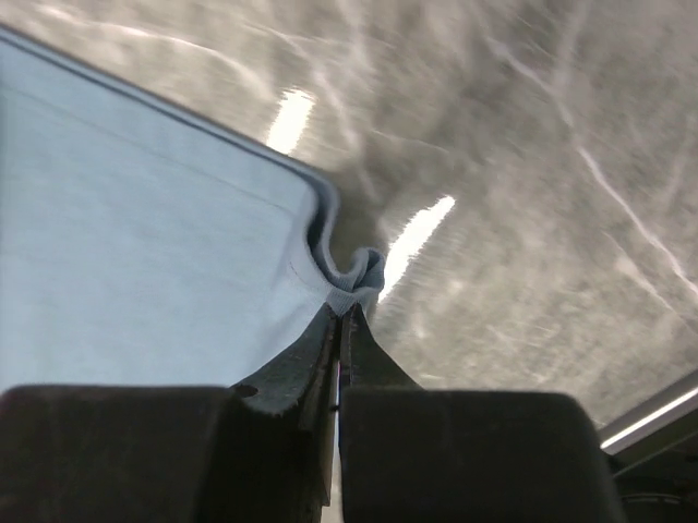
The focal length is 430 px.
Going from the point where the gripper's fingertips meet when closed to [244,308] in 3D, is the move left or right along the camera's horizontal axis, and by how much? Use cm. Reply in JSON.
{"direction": "left", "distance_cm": 5.0}

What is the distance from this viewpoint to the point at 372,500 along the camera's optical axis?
0.094 feet

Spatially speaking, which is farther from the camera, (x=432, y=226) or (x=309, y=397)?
(x=432, y=226)

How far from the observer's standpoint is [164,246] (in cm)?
19.6

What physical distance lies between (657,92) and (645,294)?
0.08 metres

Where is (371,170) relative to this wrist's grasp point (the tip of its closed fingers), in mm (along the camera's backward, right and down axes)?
(-12, 10, -52)

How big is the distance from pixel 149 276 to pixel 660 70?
0.22 metres

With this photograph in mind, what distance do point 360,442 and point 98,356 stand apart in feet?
0.88

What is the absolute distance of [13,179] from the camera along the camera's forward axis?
0.19m

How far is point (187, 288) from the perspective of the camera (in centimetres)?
20.8

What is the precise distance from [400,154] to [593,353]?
127 millimetres

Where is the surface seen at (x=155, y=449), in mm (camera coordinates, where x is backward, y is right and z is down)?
(-31, -15, 14)

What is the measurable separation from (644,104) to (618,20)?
2.8 centimetres

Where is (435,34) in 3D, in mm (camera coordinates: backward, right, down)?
(-134, 24, -71)

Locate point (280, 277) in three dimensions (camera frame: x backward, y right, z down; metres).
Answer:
(-0.195, -0.035, 0.008)

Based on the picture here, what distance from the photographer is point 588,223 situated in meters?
0.16

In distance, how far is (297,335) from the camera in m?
0.21

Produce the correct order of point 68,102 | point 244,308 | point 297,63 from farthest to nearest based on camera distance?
point 244,308 > point 68,102 > point 297,63

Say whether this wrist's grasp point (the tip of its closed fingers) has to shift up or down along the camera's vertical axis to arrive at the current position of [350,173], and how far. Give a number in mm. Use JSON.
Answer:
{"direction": "up", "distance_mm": 51}

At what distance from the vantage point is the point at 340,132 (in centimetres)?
15.5

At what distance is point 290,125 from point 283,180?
0.073 feet

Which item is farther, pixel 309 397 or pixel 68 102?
pixel 68 102

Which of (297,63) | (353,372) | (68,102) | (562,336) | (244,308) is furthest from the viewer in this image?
(244,308)

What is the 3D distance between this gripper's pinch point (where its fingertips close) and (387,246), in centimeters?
4.2

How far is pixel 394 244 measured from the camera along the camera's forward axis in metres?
0.18

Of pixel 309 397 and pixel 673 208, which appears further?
pixel 673 208

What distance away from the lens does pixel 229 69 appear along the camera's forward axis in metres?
0.15
